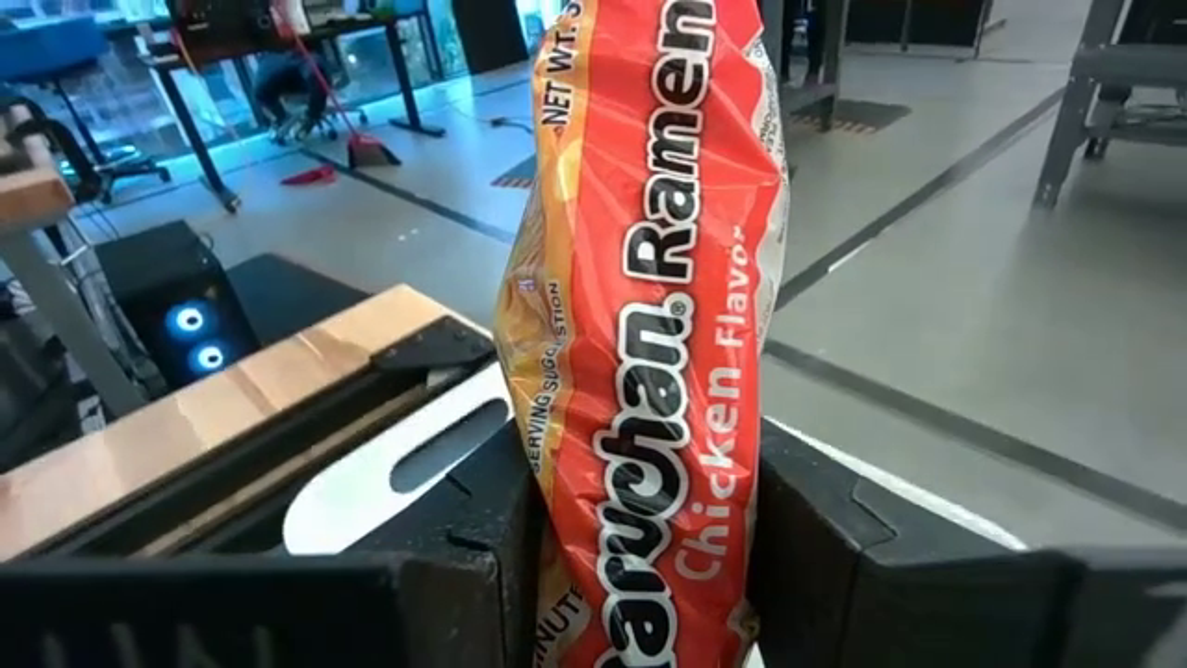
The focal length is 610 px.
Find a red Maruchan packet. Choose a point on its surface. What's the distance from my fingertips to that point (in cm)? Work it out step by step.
Where the fingertips would meet: pixel (646, 433), depth ≈ 10.9 cm
Red Maruchan packet: pixel (640, 281), depth ≈ 7.6 cm
Ahead = object depth - fingertip depth = 7.6 - 10.9 = -3.3 cm
Right of the fingertips ≈ -0.4 cm
Down from the fingertips ≈ -2.5 cm
Straight-line distance = √(ahead² + right² + down²) = √((-3.3)² + (-0.4)² + (-2.5)²) = 4.2 cm
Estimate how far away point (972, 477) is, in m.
1.266
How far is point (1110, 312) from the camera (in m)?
1.692
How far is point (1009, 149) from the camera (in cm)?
270.5
